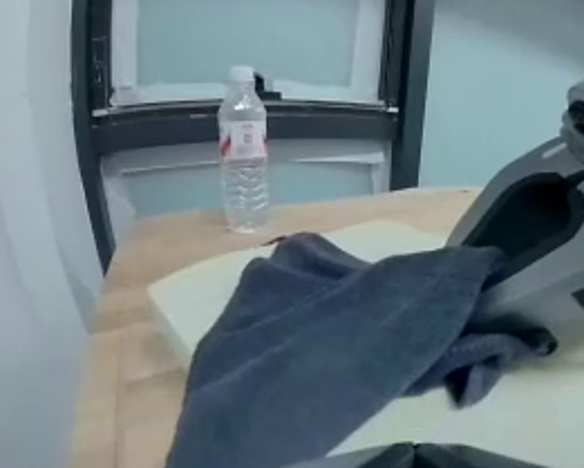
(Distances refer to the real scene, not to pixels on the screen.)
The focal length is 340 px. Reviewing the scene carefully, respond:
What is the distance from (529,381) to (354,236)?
0.667 feet

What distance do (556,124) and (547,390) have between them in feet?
5.887

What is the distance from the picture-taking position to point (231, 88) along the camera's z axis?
1.567ft

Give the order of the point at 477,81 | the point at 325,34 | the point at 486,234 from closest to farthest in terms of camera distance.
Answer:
the point at 486,234
the point at 325,34
the point at 477,81

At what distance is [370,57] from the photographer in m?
1.045

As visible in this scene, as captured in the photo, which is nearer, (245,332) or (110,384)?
(245,332)

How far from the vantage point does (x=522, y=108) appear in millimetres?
1225

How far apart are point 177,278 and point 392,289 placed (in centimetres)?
15.3

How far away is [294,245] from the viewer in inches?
8.54

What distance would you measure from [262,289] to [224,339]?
41mm

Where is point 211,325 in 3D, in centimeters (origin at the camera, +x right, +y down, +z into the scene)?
(-4.5, 4.8, 18.7)

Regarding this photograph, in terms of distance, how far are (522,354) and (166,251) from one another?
44.3 centimetres

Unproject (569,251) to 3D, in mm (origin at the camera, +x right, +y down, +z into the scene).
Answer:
(114, 5, 109)

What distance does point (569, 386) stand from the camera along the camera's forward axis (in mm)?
107

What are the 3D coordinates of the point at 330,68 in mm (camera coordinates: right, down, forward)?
(94, -516, 1031)

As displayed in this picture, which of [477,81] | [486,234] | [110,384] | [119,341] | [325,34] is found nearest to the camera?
[486,234]

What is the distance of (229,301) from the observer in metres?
0.204

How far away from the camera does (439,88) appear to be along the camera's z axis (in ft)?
3.604

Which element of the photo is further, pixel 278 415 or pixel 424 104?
pixel 424 104

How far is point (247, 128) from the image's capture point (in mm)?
473

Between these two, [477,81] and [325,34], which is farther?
[477,81]

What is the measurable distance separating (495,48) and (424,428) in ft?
4.852

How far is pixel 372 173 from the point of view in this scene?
1159mm
